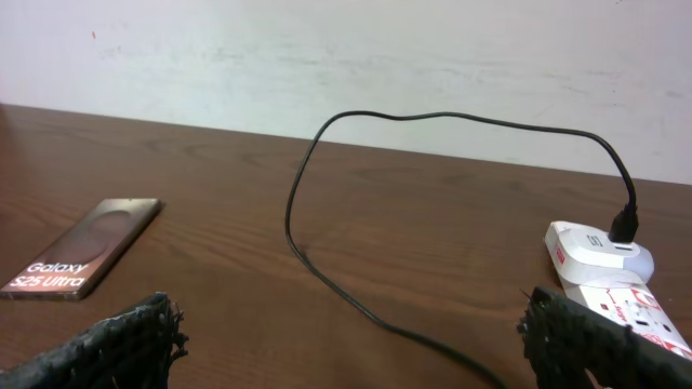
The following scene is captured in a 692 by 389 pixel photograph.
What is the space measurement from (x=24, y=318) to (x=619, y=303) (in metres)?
0.50

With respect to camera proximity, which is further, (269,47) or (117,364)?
(269,47)

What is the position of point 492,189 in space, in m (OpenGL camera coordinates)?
(0.206, 0.005, -0.482)

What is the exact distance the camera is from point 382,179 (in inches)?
19.91

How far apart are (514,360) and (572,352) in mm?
223

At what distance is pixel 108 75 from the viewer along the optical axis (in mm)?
689

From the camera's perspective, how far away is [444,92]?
0.53 meters

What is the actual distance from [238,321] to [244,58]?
1.495 feet

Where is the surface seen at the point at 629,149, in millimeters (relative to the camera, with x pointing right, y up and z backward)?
(410, 62, -496)

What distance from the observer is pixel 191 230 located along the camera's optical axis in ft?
1.31

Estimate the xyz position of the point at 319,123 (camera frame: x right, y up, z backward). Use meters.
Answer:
(-0.040, 0.120, -0.611)

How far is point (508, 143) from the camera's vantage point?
1.768 ft

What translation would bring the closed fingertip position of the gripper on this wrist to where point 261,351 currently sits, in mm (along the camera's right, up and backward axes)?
(-63, -87, -174)

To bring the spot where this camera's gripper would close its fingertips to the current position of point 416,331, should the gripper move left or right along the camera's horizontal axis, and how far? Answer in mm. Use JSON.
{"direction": "right", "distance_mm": 61}

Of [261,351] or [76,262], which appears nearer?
[261,351]

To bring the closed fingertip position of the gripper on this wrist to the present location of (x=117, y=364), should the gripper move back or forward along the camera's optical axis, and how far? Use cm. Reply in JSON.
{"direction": "back", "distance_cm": 2.6}

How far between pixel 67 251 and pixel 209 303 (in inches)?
6.89

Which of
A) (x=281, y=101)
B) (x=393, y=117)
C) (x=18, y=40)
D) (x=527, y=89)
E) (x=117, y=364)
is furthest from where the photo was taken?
(x=18, y=40)

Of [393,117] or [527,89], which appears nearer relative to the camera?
[527,89]

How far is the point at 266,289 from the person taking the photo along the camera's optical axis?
32.5 centimetres

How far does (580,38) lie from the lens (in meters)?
0.45

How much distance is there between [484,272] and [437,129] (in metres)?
0.28

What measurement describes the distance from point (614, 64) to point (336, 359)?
50.1 cm

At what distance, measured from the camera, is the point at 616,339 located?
0.06 meters

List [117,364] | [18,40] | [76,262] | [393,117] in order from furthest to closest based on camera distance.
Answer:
[18,40]
[393,117]
[76,262]
[117,364]

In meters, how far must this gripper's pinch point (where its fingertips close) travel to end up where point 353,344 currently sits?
0.20

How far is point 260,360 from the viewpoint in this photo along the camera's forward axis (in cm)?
26.2
